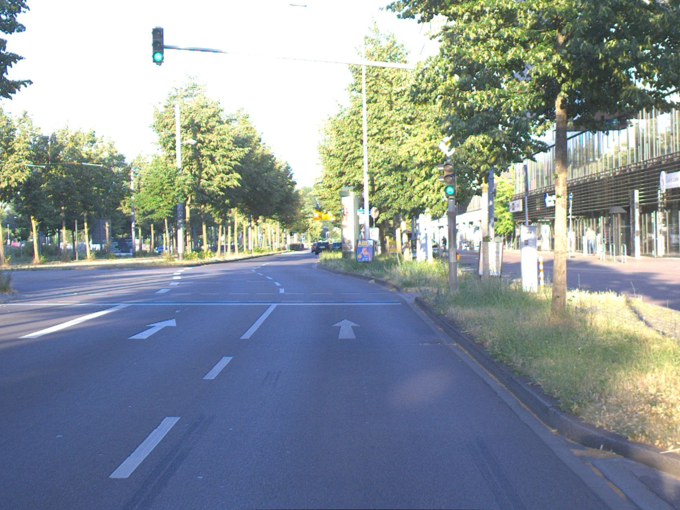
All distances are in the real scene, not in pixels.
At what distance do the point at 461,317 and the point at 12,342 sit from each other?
7128mm

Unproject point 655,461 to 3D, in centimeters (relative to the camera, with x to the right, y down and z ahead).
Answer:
(201, 131, 926)

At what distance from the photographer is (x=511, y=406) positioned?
1279 centimetres

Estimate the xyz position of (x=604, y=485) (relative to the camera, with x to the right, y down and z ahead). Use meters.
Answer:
(1.59, 1.38, 8.75)

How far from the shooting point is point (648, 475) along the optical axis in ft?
29.7

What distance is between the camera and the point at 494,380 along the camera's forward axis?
49.1 feet

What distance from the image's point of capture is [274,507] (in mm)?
8175

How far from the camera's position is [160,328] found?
22683 mm

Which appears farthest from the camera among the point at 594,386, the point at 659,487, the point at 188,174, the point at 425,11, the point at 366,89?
the point at 188,174

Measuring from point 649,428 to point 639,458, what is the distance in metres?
0.73

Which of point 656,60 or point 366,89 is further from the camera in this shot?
point 366,89

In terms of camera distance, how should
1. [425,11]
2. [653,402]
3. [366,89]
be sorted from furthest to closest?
[366,89]
[425,11]
[653,402]

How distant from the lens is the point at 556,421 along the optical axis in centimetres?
1162

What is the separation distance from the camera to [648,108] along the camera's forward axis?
71.9 feet

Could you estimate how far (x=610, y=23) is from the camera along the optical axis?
2059cm

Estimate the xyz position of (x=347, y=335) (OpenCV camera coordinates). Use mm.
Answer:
(113, 1151, 20947)

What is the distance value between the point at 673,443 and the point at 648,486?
80cm

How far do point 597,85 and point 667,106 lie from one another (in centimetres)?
123

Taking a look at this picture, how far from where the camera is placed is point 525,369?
1439cm

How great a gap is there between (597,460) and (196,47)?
1020 inches

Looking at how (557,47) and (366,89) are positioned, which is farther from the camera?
(366,89)

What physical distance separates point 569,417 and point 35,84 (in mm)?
24074

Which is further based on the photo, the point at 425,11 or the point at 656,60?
the point at 425,11
